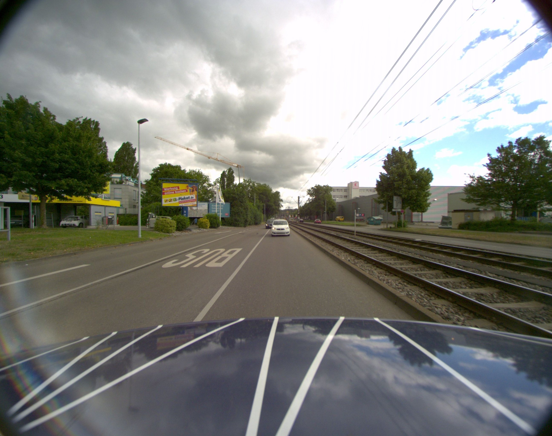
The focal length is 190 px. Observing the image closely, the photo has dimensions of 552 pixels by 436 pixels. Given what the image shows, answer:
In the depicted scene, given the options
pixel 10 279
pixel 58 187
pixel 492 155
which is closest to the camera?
pixel 10 279

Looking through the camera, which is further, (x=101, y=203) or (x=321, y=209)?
(x=321, y=209)

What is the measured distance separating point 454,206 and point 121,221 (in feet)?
171

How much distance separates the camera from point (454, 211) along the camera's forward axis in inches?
1017

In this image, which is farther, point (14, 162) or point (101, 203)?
point (101, 203)

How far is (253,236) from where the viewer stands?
18123 mm

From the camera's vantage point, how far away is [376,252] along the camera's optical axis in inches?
343

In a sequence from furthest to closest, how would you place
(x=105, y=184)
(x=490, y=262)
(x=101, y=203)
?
(x=101, y=203), (x=105, y=184), (x=490, y=262)

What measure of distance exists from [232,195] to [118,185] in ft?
69.4

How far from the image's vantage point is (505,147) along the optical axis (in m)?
19.7

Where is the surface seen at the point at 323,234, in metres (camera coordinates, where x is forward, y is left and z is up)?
(18.16, -4.34, -1.36)

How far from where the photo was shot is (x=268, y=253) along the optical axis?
9454mm

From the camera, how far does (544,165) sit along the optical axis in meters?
16.6

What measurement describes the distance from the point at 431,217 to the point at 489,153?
32.7 metres

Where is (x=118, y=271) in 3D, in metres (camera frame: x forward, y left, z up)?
(6.47, 5.30, -1.71)

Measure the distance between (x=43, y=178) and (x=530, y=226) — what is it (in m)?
39.0

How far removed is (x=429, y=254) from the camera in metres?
8.07

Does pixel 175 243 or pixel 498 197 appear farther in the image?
pixel 498 197

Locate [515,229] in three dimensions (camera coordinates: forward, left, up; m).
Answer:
(17.87, -21.95, -0.89)

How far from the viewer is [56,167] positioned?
11161 mm

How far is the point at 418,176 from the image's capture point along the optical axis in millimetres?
25687

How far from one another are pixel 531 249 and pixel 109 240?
24.2 m

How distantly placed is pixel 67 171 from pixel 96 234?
408 cm
